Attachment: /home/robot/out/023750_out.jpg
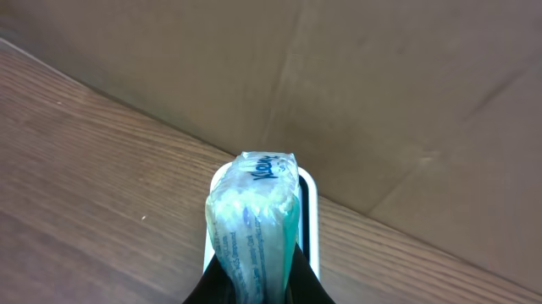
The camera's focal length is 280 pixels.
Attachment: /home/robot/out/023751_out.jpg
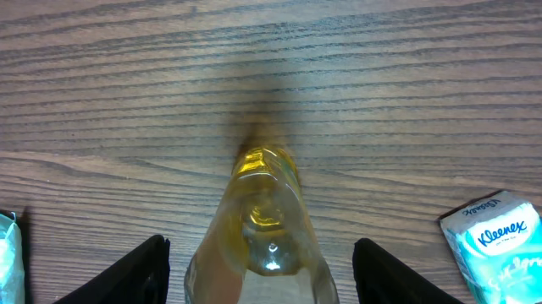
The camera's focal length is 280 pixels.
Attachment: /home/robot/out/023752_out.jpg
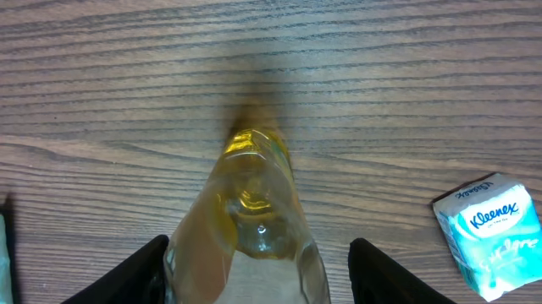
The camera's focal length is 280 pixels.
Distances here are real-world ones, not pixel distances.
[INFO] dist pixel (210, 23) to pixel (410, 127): 149 millimetres
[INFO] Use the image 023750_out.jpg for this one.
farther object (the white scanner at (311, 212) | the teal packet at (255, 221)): the white scanner
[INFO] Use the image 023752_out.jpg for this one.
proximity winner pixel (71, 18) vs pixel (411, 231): pixel (71, 18)
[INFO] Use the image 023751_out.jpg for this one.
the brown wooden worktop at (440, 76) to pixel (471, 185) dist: 83 millimetres
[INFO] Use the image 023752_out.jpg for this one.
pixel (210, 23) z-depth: 170 millimetres
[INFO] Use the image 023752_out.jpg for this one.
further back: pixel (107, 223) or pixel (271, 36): pixel (107, 223)
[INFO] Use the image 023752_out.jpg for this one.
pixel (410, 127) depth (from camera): 187 millimetres
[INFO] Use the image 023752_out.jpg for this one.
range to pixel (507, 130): 188 millimetres
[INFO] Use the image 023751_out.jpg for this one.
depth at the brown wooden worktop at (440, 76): 181 millimetres
